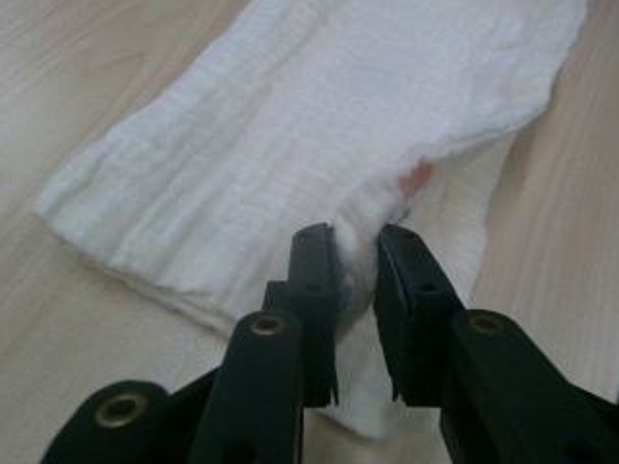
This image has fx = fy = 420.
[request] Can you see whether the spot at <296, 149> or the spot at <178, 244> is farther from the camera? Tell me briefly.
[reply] The spot at <296, 149> is farther.
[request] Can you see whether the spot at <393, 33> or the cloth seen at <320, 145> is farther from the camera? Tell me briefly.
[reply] The spot at <393, 33> is farther.
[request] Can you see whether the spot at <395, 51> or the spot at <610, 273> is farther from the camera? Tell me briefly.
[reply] The spot at <395, 51> is farther.
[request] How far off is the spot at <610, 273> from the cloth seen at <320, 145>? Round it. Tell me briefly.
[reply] Straight line: 11 cm.
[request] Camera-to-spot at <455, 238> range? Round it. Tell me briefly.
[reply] I'd estimate 15 cm.
